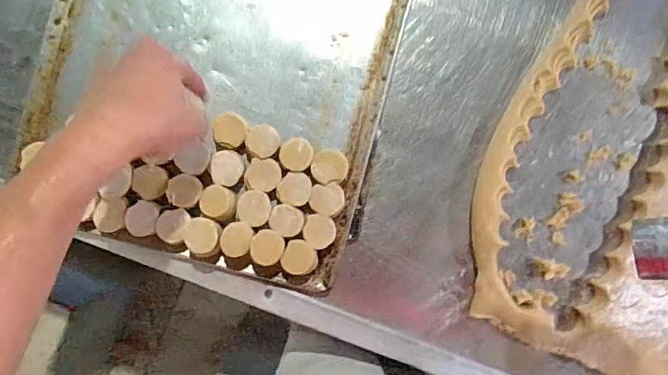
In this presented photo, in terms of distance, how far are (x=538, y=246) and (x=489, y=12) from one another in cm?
25.7

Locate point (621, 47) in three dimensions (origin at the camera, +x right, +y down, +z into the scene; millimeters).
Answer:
(311, -151, 496)

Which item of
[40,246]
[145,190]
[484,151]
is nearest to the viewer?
[40,246]

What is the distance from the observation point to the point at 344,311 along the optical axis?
0.48m

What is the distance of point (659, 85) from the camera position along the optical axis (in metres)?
0.49

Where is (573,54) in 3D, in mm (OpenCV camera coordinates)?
(250, -139, 478)

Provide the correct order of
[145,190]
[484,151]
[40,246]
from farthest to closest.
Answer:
1. [484,151]
2. [145,190]
3. [40,246]

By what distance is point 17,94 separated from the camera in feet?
1.49

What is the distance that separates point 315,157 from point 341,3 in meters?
0.17

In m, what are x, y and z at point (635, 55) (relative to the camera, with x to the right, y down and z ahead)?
(0.326, -0.143, 0.495)

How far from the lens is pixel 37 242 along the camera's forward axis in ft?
0.91

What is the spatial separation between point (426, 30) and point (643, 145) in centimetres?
27.0

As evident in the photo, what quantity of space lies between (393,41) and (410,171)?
5.32 inches

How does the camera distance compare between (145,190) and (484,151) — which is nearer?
(145,190)

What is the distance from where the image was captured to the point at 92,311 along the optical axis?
1.28 m

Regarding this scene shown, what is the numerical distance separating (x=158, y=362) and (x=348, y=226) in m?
1.14

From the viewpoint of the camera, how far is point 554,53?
474 millimetres

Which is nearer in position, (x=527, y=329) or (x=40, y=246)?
(x=40, y=246)

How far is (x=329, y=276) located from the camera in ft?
1.54

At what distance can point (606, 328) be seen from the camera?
471 millimetres

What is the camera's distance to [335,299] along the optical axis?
1.566 ft

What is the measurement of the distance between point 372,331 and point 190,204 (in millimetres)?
229

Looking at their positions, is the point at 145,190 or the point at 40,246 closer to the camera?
the point at 40,246
